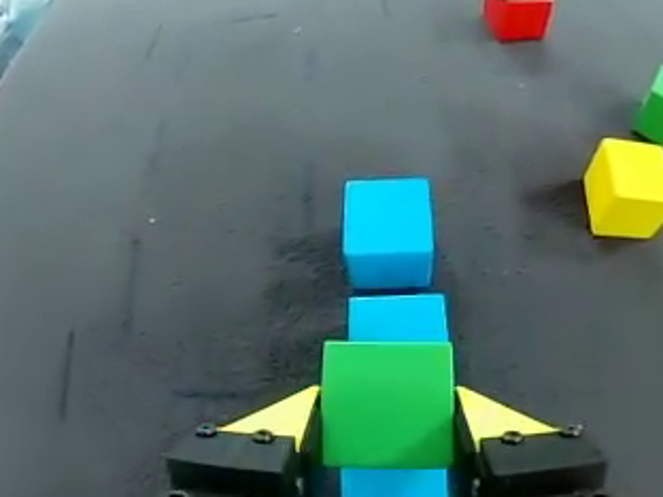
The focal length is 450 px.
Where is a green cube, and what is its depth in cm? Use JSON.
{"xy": [387, 400], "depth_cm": 9.7}
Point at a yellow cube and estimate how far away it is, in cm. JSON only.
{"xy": [627, 181], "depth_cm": 15.8}
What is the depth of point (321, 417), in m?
0.095
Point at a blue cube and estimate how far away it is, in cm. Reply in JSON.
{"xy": [387, 213], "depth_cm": 15.4}
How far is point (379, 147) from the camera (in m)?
0.207
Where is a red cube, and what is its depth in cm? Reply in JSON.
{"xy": [519, 7], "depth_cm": 22.3}
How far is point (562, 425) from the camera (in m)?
0.142
